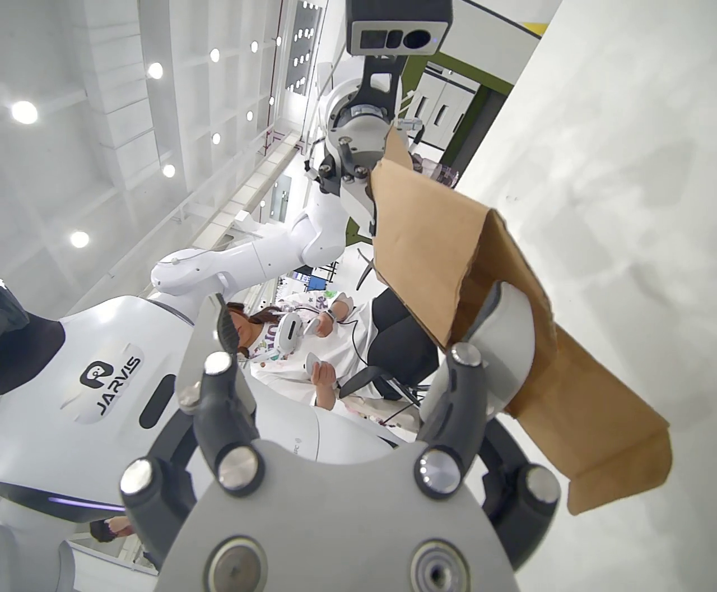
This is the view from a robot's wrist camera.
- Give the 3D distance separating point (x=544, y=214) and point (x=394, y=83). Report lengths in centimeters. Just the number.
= 23.1
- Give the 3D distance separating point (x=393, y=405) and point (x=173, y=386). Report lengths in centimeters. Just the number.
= 71.9
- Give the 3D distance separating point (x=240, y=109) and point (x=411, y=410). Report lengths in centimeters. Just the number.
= 705.2
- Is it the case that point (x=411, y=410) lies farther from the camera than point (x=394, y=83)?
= Yes
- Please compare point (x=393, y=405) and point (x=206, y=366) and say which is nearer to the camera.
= point (x=206, y=366)
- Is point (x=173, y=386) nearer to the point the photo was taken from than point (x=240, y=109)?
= Yes
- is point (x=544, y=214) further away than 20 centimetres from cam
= Yes
